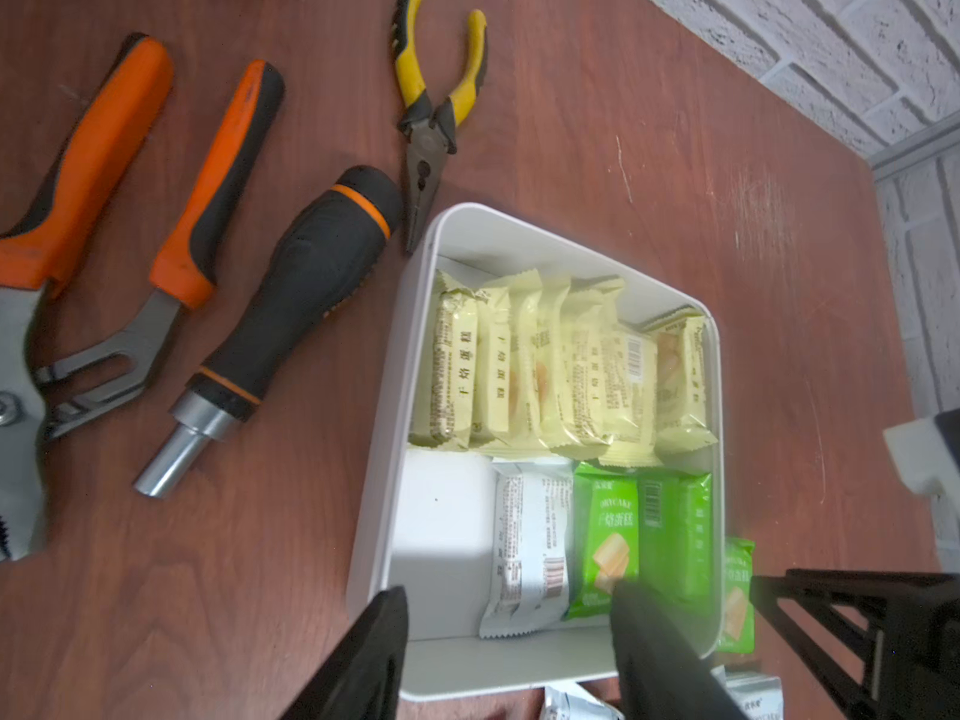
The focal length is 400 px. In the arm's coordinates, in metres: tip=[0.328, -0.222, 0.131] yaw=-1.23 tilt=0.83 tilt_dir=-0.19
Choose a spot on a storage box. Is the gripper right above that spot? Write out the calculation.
Storage box: at (386, 499)
Where the gripper would land: (398, 529)
Error right in the picture ≈ -0.017 m
Error up in the picture ≈ 0.017 m
Picture right, in the arm's axes = (cos(yaw), sin(yaw)) = (cos(-1.23), sin(-1.23)) = (0.334, -0.942)
Picture up, in the arm's axes = (-sin(yaw), cos(yaw)) = (0.942, 0.334)
Move = error right · picture right + error up · picture up = -0.017 · (0.334, -0.942) + 0.017 · (0.942, 0.334) = (0.010, 0.022) m
New position = tip + move = (0.328, -0.222) + (0.010, 0.022) = (0.338, -0.200) m
Distance to move = √(0.010² + 0.022²) = 0.024 m
Lined up (within 0.02 m)? 0.024 ≥ 0.02, so no
